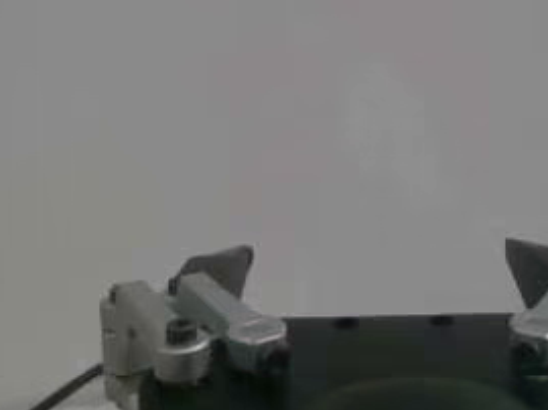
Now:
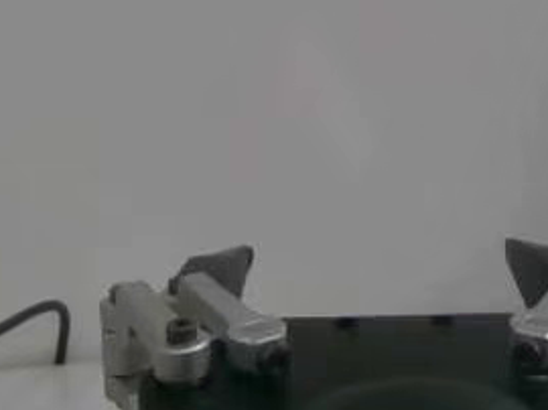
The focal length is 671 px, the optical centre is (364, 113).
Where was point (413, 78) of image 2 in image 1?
[485, 122]
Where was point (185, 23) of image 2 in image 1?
[269, 72]
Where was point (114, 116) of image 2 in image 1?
[203, 161]
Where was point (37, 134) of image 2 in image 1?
[133, 179]
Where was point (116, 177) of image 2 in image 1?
[205, 219]
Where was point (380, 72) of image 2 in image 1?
[454, 116]
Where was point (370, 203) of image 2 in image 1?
[445, 244]
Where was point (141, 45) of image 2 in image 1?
[227, 94]
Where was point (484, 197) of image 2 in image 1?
out of view
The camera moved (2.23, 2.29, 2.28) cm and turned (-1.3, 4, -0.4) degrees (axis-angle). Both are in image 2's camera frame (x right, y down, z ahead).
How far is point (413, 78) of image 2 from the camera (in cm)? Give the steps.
Match in image 1: (485, 122)
Lens distortion: small
With the camera's turn undone = (485, 122) rotated by (1.3, -4, 0.4) degrees = (437, 107)
Shift in y = 107 - 78 = 29 px
Pixels from centre = 107 - 113 = -6 px
Depth = (focal length * move down - pixels from centre * move ahead) / shift = (671 * 2.29 - (-6) * 2.28) / 29 = (1536.59 - (-13.68)) / 29 = 1550.27 / 29 = 53.5 cm
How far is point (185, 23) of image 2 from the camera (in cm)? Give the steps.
Match in image 1: (269, 72)
Lens distortion: small
With the camera's turn undone = (269, 72) rotated by (1.3, -4, 0.4) degrees = (221, 55)
Shift in x = 221 - 185 = 36 px
Pixels from centre = 221 - 364 = -143 px
Depth = (focal length * move right - pixels from centre * move ahead) / shift = (671 * 2.23 - (-143) * 2.28) / 36 = (1496.33 - (-326.04)) / 36 = 1822.37 / 36 = 50.6 cm
